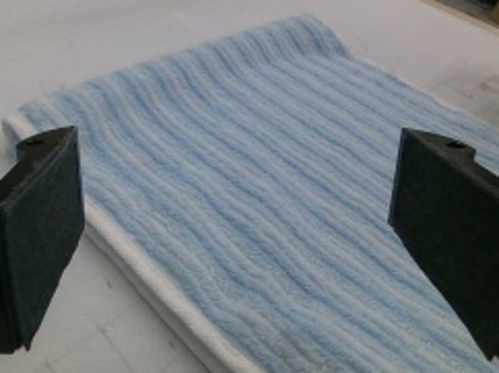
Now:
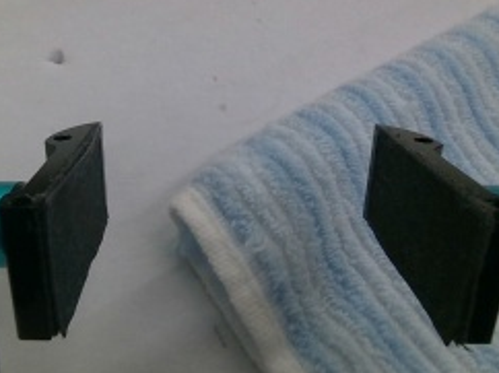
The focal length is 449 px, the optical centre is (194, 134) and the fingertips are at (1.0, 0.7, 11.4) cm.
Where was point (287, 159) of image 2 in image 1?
[74, 100]
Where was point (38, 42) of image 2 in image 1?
out of view
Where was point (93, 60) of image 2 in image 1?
out of view
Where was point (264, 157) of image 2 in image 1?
[61, 100]
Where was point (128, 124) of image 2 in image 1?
out of view
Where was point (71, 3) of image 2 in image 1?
out of view
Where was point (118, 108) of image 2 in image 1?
out of view
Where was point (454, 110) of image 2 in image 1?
[177, 83]
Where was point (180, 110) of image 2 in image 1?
[18, 96]
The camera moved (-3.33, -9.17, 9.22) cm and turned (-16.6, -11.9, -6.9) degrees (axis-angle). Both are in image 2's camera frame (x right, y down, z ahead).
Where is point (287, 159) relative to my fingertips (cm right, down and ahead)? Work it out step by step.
Match in image 1: (74, 100)
Lens distortion: small
Corrected for the turn = (74, 100) rotated by (16.6, 11.9, 6.9) degrees = (179, -44)
Shift in y = -44 - 159 = -203 px
Pixels from centre = -44 - 134 = -178 px
Depth = (focal length * move down - pixels from centre * move ahead) / shift = (449 * (-9.17) - (-178) * 9.22) / (-203) = (-4117.33 - (-1641.16)) / (-203) = -2476.17 / (-203) = 12.2 cm
Right of the camera = (x - centre x) * depth / focal length = (287 - 194) * 12.2 / 449 = 2.5 cm
Down from the camera = (y - centre y) * depth / focal length = (159 - 134) * 12.2 / 449 = 0.7 cm
Offset = (right, down, depth) - fingertips = (2.5, 0.7, 12.2) - (1.0, 0.7, 11.4) = (1.5, 0.0, 0.8) cm
If I closed now, would that point be between the fingertips? maybe
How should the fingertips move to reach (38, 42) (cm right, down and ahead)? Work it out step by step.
Match in image 1: out of view, so can't triangulate
Depth by eye ~ 15.6 cm
Right of the camera = (x - centre x) * depth / focal length = (38 - 194) * 15.6 / 449 = -5.4 cm
Down from the camera = (y - centre y) * depth / focal length = (42 - 134) * 15.6 / 449 = -3.2 cm
Offset = (right, down, depth) - fingertips = (-5.4, -3.2, 15.6) - (1.0, 0.7, 11.4) = (-6.4, -3.9, 4.2) cm
If I closed now, would that point be between the fingertips? no
